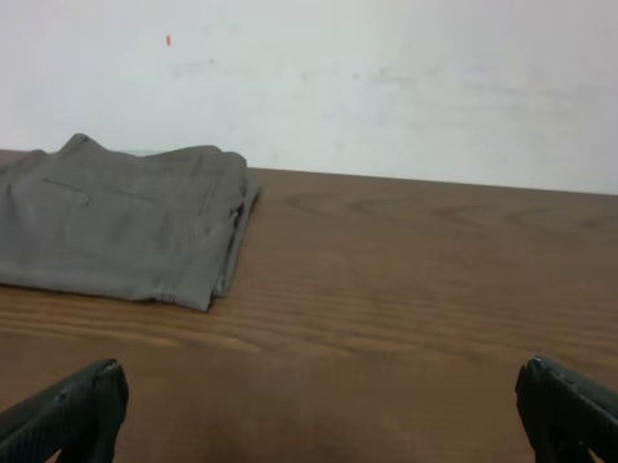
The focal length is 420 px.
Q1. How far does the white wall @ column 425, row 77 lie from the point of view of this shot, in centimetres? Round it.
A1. 53 cm

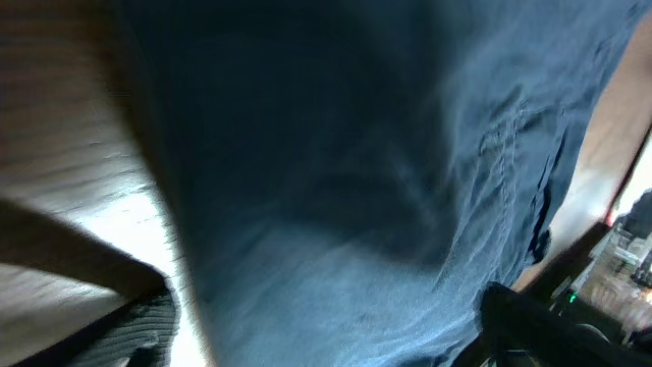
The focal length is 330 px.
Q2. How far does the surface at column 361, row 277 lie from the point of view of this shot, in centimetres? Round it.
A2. 15 cm

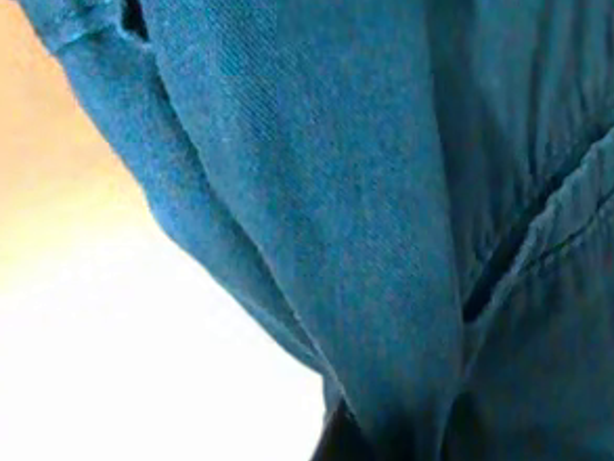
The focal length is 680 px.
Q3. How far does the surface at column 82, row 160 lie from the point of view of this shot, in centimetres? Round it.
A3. 26 cm

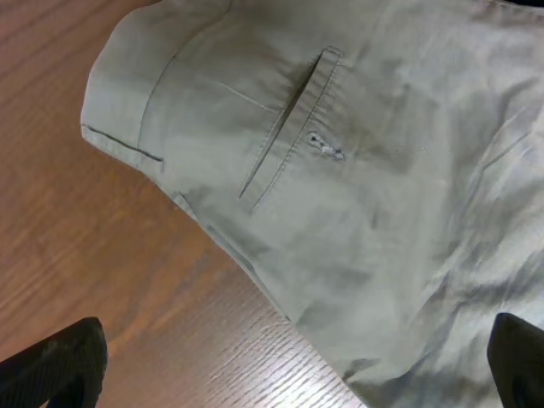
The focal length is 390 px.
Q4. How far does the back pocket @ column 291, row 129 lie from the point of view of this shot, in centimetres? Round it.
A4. 21 cm

